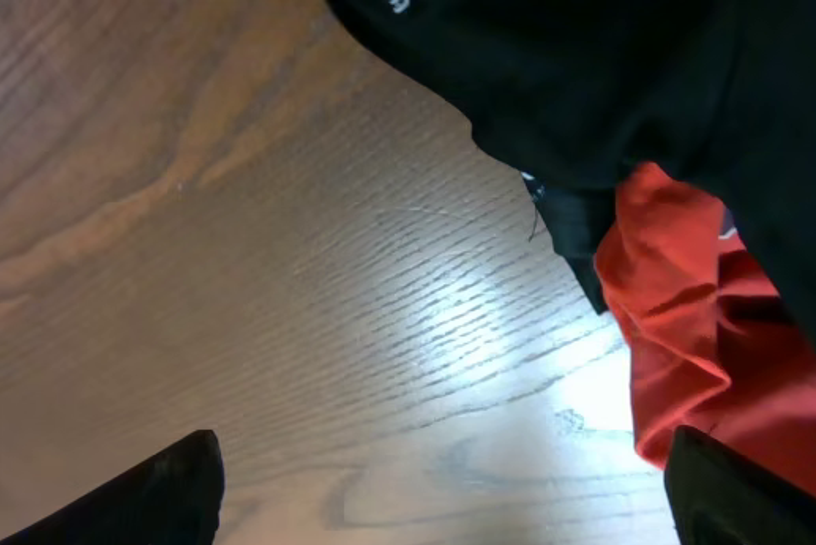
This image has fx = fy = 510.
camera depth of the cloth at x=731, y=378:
181 mm.
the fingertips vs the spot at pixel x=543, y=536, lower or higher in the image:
Higher.
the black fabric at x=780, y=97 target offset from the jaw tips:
91 mm to the right; 60 mm up; 74 mm forward.
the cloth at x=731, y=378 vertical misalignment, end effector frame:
35 mm down.
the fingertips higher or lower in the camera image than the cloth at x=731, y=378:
Lower.
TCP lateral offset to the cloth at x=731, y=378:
103 mm to the right.
